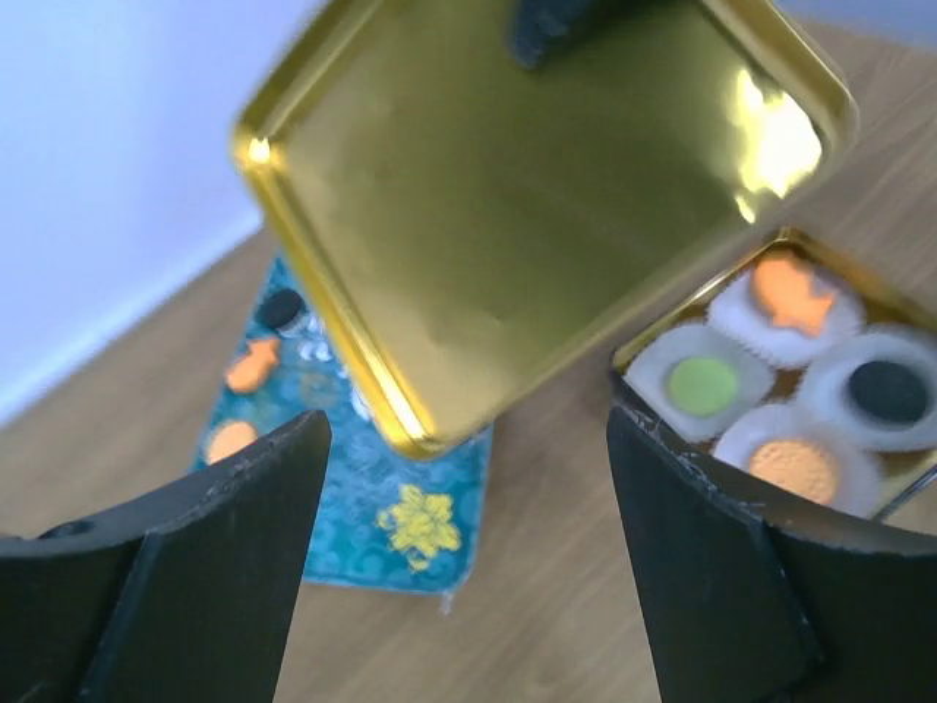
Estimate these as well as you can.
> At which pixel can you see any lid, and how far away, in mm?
(540, 192), 196mm
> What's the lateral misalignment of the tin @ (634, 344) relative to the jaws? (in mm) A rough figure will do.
124mm to the right.
